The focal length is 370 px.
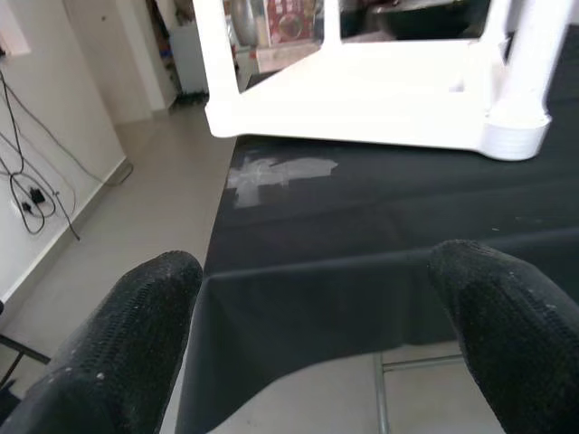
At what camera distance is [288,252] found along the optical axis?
0.276 m

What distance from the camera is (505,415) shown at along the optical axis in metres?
0.072

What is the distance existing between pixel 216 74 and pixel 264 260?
0.235m

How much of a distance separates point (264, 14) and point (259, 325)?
51.82 inches

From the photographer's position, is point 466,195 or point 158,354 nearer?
point 158,354

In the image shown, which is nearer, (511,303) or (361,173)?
(511,303)

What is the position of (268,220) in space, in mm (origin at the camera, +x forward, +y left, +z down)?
(315, 21, 1)

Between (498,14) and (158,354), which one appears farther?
(498,14)

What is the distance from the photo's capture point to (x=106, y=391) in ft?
0.195

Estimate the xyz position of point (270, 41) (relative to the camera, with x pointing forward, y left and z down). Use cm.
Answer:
(134.0, 8.5, -65.2)

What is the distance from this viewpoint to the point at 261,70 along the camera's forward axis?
53.77 inches

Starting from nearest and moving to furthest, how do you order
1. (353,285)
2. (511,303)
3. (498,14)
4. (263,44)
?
(511,303) → (353,285) → (498,14) → (263,44)

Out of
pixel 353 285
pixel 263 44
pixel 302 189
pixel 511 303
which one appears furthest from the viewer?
pixel 263 44

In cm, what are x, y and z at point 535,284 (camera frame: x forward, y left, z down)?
(7.0, -4.6, 1.3)

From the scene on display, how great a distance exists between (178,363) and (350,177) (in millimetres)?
293

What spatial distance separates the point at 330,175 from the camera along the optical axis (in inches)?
14.36

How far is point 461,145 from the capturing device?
1.171 ft

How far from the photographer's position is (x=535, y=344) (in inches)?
2.50

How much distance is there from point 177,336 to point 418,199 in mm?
262

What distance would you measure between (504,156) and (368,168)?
122 millimetres

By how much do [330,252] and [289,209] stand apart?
0.074 metres

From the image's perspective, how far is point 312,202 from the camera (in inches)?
12.87

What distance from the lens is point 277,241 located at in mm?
289
